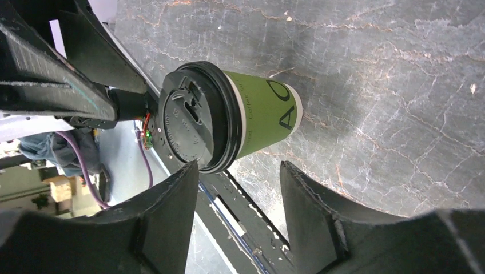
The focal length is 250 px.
For alignment with the cup, what lateral step should the arm take?

left by 0.5 cm

how far ahead of the gripper tips is the cup along its axis
(1) 4.1 cm
(2) 6.0 cm
(3) 2.8 cm

(1) 4.1 cm

